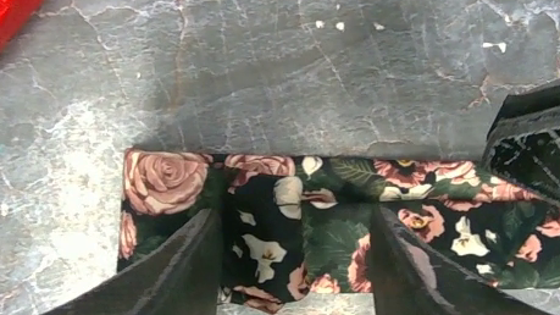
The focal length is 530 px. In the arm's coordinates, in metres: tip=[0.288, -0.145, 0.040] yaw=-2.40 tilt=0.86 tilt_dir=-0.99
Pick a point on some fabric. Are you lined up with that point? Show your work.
Fabric: pixel (294, 203)
Going straight down, the gripper lands at: (283, 213)
Offset right in the picture ≈ 0.004 m
Offset up in the picture ≈ 0.003 m
Picture right, in the arm's axes = (cos(yaw), sin(yaw)) = (cos(-2.40), sin(-2.40)) = (-0.737, -0.675)
Picture up, in the arm's axes = (-sin(yaw), cos(yaw)) = (0.675, -0.737)
Move = offset right * picture right + offset up * picture up = 0.004 * (-0.737, -0.675) + 0.003 * (0.675, -0.737) = (-0.001, -0.005) m
New position = tip + move = (0.288, -0.145) + (-0.001, -0.005) = (0.287, -0.150) m
Distance to move = sqrt((-0.001)^2 + (-0.005)^2) = 0.005 m
Lined up (within 0.02 m)? 0.005 < 0.02, so yes
